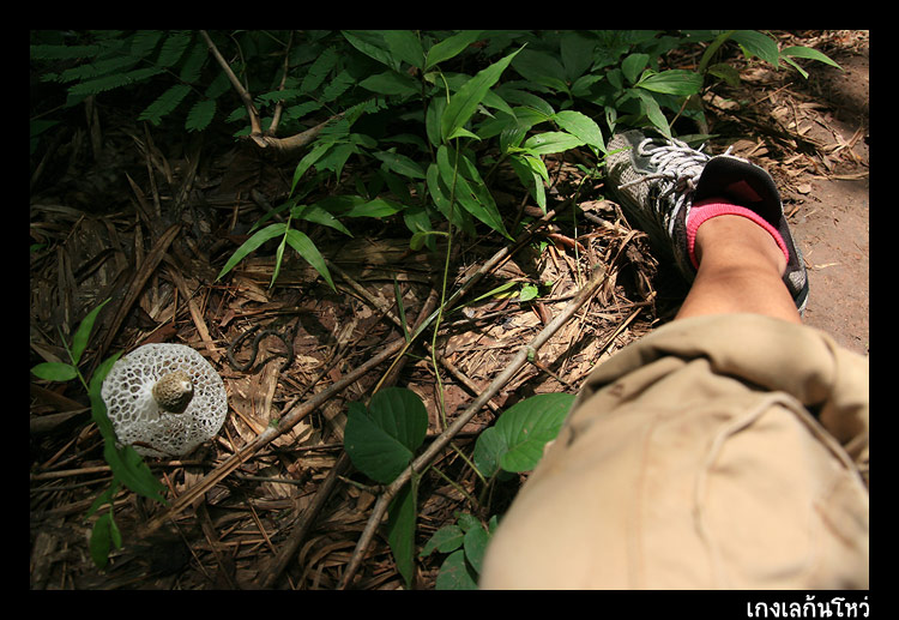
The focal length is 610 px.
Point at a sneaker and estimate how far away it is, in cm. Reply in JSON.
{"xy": [686, 184], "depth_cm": 69.2}
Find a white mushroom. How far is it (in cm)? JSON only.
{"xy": [164, 399], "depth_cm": 51.6}
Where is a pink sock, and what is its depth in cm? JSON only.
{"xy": [723, 210], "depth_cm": 67.3}
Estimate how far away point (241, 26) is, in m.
0.71
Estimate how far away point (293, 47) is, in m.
0.71
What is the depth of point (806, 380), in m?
0.39
